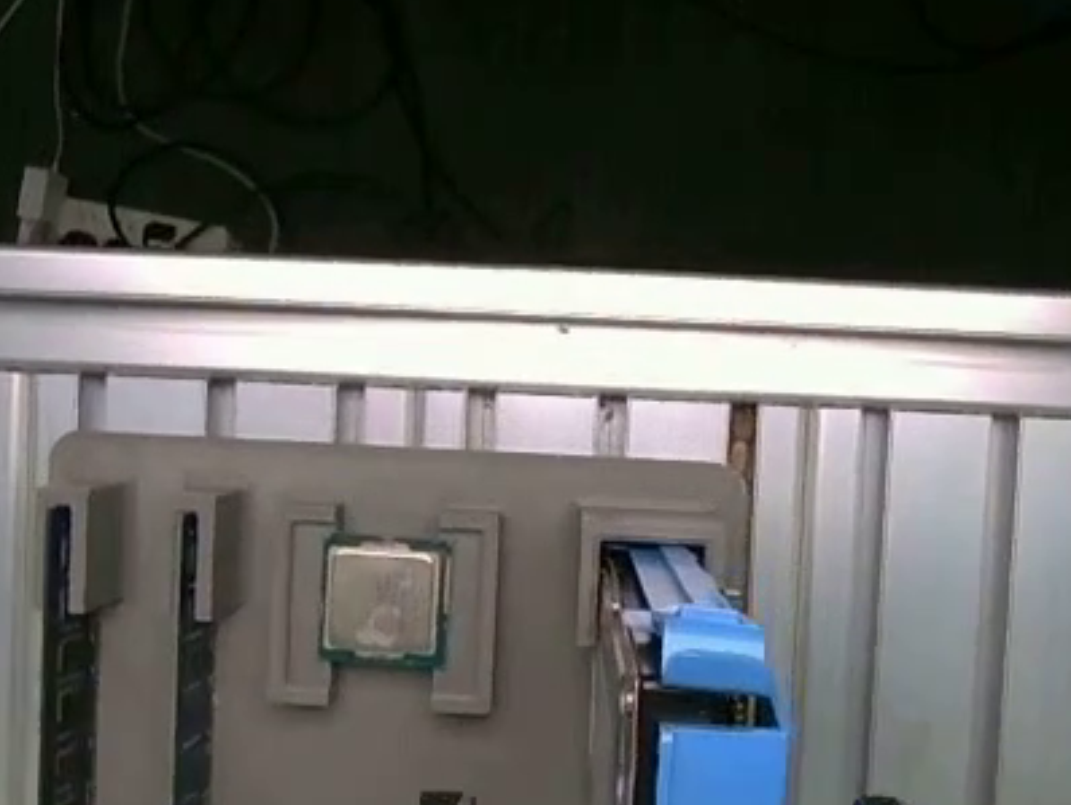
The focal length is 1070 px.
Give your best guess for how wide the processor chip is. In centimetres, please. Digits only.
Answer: 3.4
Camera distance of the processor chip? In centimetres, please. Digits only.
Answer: 30.5
